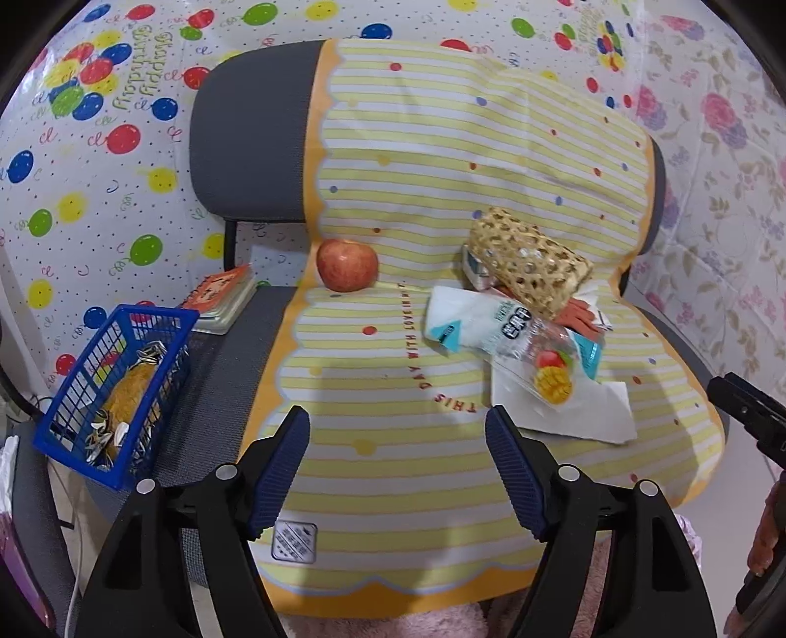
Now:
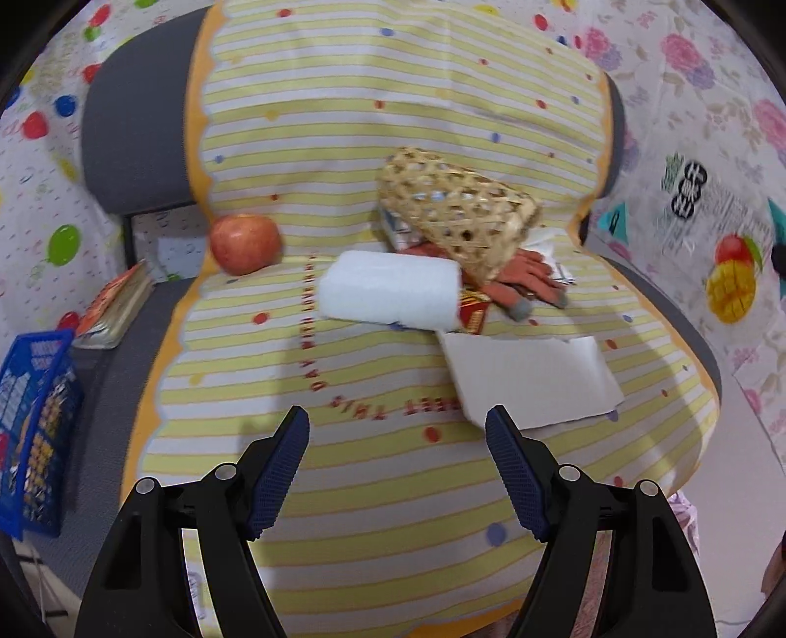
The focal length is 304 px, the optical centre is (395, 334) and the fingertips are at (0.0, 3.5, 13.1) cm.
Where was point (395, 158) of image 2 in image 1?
[485, 216]
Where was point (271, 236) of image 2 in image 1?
[373, 263]
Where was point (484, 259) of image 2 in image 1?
[548, 306]
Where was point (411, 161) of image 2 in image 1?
[498, 222]
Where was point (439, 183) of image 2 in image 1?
[519, 242]
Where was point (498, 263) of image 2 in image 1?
[558, 309]
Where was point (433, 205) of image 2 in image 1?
[512, 258]
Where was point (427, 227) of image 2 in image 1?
[506, 275]
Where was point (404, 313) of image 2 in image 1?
[485, 340]
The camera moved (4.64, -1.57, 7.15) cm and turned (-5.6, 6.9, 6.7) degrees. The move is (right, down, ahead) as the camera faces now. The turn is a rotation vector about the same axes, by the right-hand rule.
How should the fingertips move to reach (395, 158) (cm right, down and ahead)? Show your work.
Match in image 1: (485, 216)
Lens distortion: too large to triangulate
Depth by eye: about 23.4 cm
Right of the camera: about 0.0 cm
Down from the camera: about -15.5 cm
Offset = (right, down, depth) - fingertips = (0.0, -15.5, 23.4) - (0.0, 3.5, 13.1) = (0.0, -19.0, 10.3) cm
Between the fingers? no
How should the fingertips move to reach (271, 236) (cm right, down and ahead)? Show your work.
Match in image 1: (373, 263)
Lens distortion: too large to triangulate
Depth by eye: about 29.7 cm
Right of the camera: about -13.4 cm
Down from the camera: about -10.6 cm
Offset = (right, down, depth) - fingertips = (-13.4, -10.6, 29.7) - (0.0, 3.5, 13.1) = (-13.4, -14.1, 16.6) cm
Between the fingers? no
